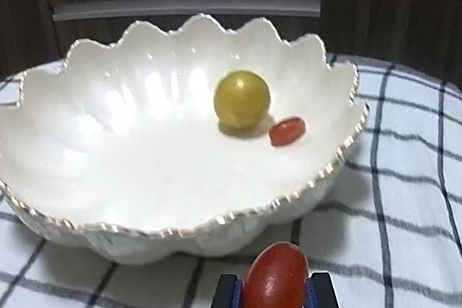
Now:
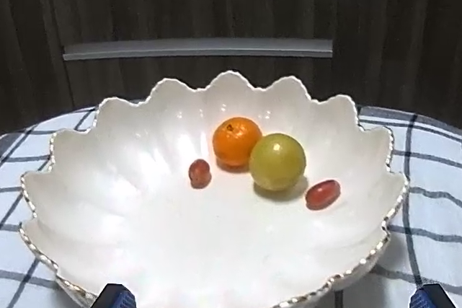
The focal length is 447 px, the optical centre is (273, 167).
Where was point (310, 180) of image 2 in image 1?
[275, 117]
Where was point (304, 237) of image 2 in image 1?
[264, 170]
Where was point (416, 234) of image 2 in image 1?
[382, 174]
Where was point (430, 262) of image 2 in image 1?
[395, 201]
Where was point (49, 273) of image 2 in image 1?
[12, 207]
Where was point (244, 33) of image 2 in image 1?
out of view
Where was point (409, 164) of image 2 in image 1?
[382, 108]
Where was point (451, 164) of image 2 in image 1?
[426, 109]
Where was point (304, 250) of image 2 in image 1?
[261, 181]
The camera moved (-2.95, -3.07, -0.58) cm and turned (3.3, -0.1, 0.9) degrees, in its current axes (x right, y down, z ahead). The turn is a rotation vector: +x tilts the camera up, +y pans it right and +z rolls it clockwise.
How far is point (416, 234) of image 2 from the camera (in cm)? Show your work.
In image 1: (382, 174)
Lens distortion: too large to triangulate
Depth by eye ~ 34.3 cm
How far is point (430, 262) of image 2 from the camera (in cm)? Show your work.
In image 1: (395, 201)
Lens distortion: too large to triangulate
Depth by eye ~ 31.6 cm
